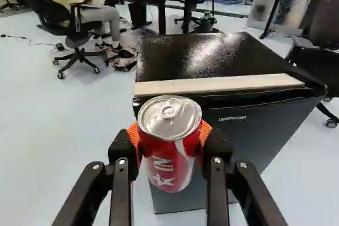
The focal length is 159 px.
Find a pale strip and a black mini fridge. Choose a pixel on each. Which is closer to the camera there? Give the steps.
Pale strip: pixel (217, 85), depth ≈ 39.5 cm
Black mini fridge: pixel (263, 129), depth ≈ 43.5 cm
Compare the depths: 39.5 < 43.5
Closer: pale strip
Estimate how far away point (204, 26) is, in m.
2.411
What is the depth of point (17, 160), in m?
1.072
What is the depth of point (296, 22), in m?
2.862
